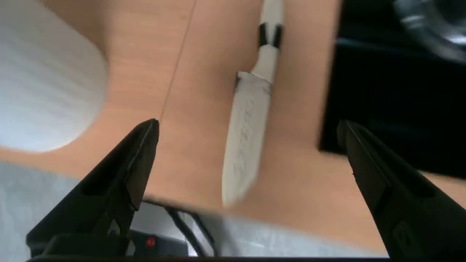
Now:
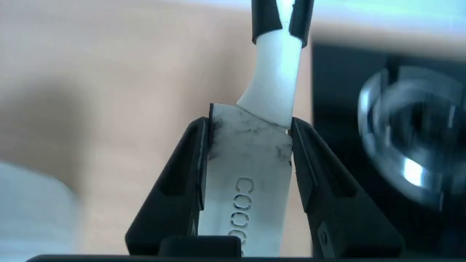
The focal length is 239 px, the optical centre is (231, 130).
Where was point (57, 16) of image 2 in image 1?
out of view
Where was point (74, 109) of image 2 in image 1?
out of view
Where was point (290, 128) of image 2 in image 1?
on the gripper
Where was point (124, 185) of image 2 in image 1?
[137, 48]
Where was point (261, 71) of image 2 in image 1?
moved
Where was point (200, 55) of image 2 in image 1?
out of view
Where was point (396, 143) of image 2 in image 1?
[440, 5]
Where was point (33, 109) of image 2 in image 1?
out of view
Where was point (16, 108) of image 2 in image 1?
out of view
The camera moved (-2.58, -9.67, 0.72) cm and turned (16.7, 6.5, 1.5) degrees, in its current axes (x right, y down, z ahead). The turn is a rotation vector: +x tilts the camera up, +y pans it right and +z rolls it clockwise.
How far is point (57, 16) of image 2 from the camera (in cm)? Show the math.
In image 1: out of view, so can't triangulate
Depth by eye: about 51.8 cm
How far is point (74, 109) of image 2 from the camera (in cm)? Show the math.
In image 1: out of view, so can't triangulate
Depth by eye: about 41.0 cm
